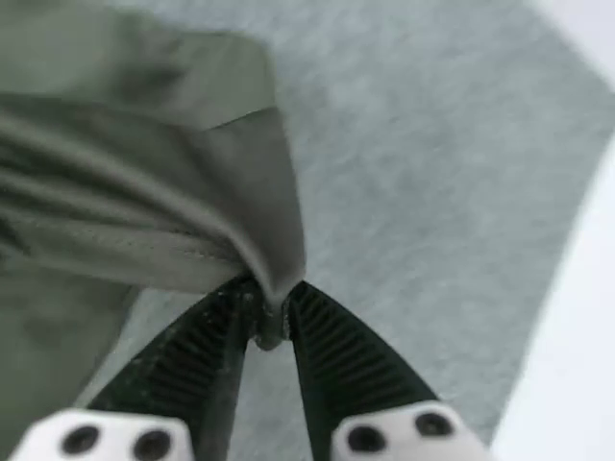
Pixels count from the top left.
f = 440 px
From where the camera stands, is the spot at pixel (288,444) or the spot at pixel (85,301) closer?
spot at pixel (85,301)
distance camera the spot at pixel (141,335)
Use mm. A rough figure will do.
244
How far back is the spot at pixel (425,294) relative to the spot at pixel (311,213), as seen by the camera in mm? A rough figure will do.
54
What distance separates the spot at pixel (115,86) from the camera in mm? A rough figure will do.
225
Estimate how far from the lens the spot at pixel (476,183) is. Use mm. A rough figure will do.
354
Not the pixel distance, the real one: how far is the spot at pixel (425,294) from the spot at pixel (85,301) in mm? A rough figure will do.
246
